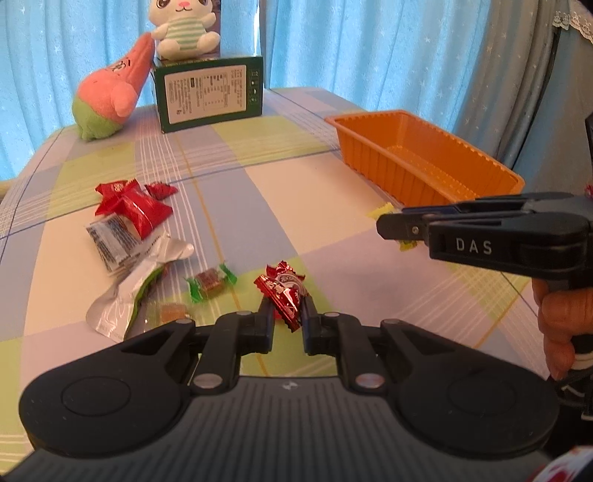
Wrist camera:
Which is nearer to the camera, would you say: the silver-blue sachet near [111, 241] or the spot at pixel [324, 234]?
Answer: The silver-blue sachet near [111, 241].
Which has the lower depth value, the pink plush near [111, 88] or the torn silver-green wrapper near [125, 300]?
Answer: The torn silver-green wrapper.
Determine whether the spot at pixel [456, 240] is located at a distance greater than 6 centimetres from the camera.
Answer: Yes.
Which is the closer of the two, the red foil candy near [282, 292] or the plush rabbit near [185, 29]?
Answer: The red foil candy.
